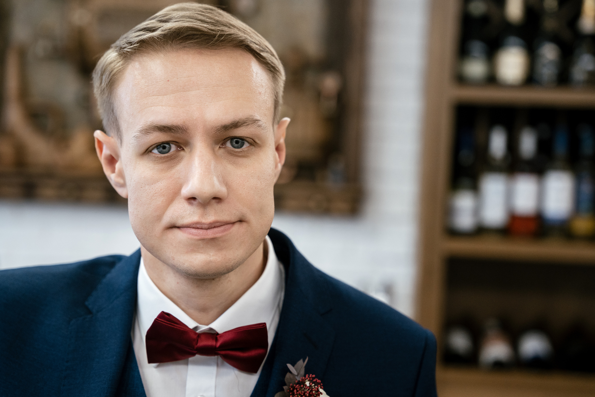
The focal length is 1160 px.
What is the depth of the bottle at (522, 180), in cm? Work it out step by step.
Endpoints: (529, 125), (522, 236)
Physical span ≈ 29.9 cm
Span in the image = √((529 − 522)² + (236 − 125)²) = 111 px
Depth = focal length × physical span / span in the image = 1160 × 29.9 / 111 = 312.5 cm
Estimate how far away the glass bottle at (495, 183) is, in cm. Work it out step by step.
Endpoints: (494, 125), (493, 229)
Physical span ≈ 28.2 cm
Span in the image = √((494 − 493)² + (229 − 125)²) = 104 px
Depth = focal length × physical span / span in the image = 1160 × 28.2 / 104 = 314.5 cm
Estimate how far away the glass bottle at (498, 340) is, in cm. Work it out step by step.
Endpoints: (492, 318), (492, 367)
Physical span ≈ 13.8 cm
Span in the image = 367 − 318 = 49 px
Depth = focal length × physical span / span in the image = 1160 × 13.8 / 49 = 326.7 cm
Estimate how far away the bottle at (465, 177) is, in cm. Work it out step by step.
Endpoints: (463, 126), (463, 233)
Physical span ≈ 29.1 cm
Span in the image = 233 − 126 = 107 px
Depth = focal length × physical span / span in the image = 1160 × 29.1 / 107 = 315.5 cm
